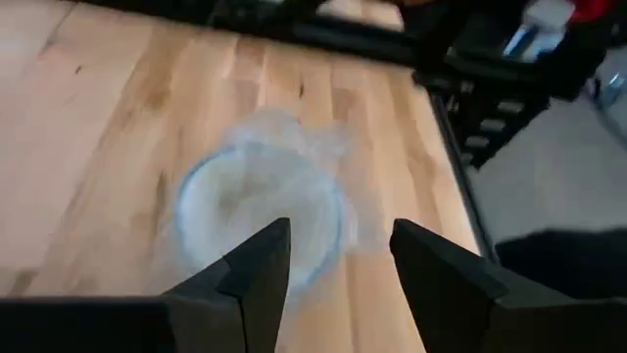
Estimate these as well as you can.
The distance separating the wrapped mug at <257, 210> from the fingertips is one hundred eighty millimetres.
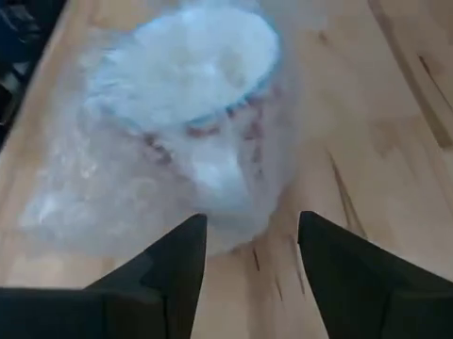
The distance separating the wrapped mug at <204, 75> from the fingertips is seventy millimetres.
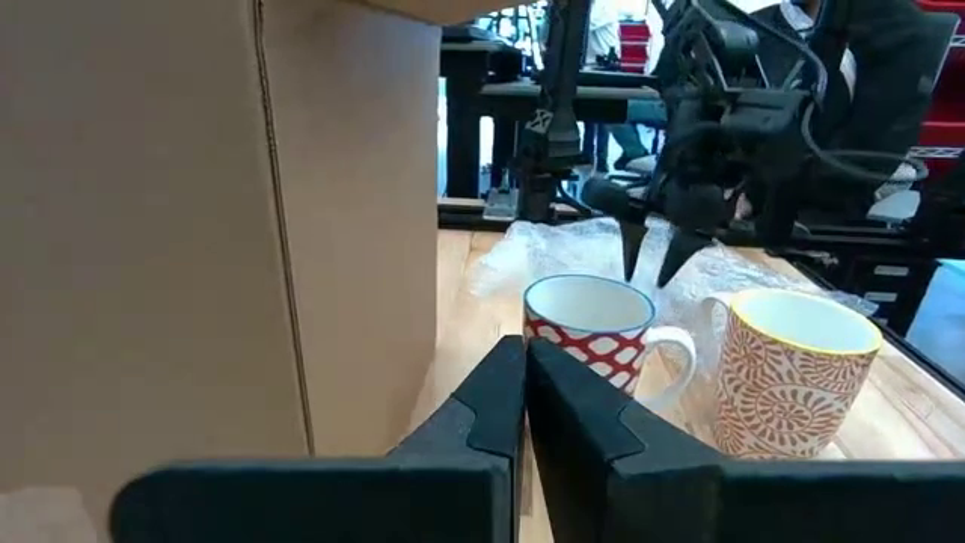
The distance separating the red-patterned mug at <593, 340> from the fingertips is one hundred eighty-nine millimetres.
